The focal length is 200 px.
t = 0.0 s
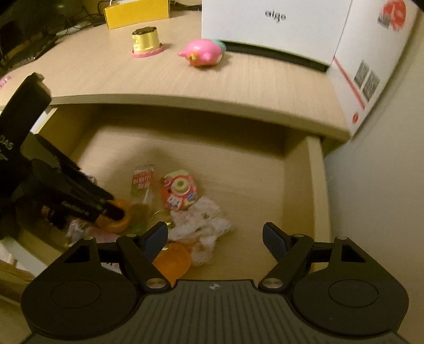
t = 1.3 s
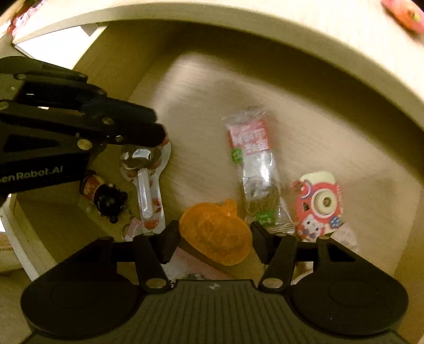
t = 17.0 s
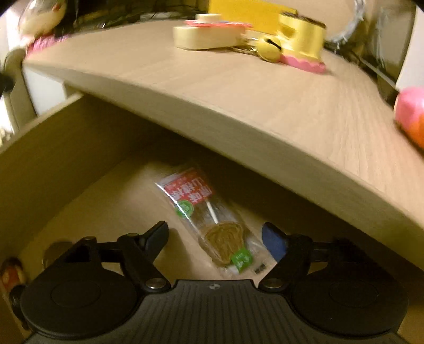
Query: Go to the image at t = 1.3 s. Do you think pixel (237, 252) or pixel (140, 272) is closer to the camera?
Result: pixel (140, 272)
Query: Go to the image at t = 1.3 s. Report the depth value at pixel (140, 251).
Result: 2.9 in
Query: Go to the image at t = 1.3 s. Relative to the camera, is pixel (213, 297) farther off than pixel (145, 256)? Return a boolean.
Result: false
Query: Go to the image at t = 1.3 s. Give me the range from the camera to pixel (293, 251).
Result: 3.0 in
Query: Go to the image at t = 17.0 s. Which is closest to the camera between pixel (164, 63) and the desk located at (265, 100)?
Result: the desk located at (265, 100)
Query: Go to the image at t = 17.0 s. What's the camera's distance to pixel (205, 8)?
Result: 20.3 in
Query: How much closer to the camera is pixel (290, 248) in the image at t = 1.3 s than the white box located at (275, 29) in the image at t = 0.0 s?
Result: 5.7 in
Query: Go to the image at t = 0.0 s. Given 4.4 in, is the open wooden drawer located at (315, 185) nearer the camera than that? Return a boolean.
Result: false
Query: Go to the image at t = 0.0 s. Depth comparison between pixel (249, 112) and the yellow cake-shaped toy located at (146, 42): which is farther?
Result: the yellow cake-shaped toy located at (146, 42)
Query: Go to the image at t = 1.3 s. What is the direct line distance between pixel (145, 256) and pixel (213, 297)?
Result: 1.4 in
